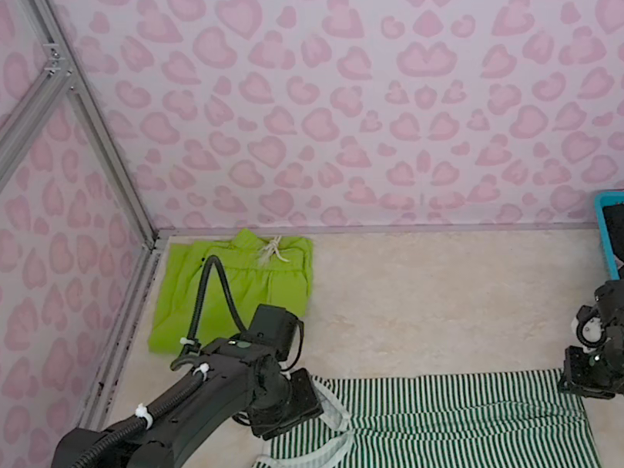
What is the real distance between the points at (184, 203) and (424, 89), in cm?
55.8
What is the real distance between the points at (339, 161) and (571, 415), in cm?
63.4
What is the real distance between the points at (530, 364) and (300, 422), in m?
0.429
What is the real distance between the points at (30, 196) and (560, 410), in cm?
90.2
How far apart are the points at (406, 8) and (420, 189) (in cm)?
36.8
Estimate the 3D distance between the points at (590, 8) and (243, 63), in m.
0.577
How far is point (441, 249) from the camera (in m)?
1.202
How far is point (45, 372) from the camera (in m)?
0.937
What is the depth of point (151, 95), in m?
1.027
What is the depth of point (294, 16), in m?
0.930
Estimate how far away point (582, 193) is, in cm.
120.9
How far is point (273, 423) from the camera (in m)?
0.810
